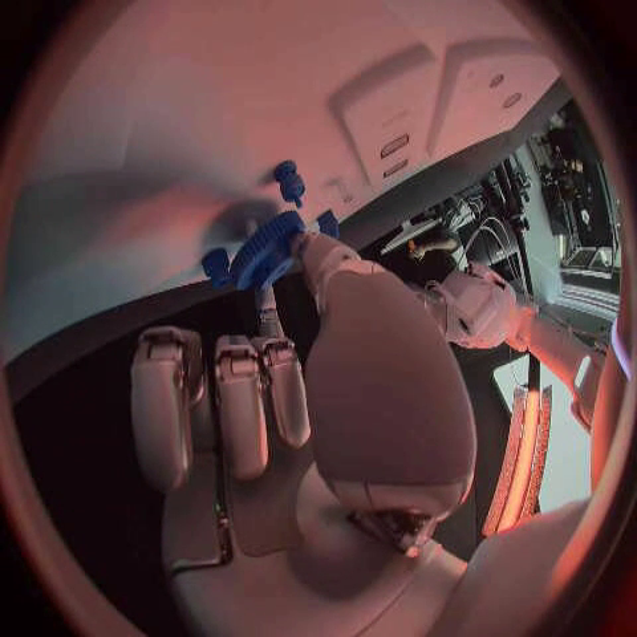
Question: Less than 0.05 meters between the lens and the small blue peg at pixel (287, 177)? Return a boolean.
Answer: False

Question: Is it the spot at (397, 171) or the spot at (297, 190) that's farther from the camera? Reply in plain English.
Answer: It would be the spot at (397, 171).

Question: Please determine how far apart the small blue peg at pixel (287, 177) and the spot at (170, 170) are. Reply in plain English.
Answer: Best guess: 0.058 meters.

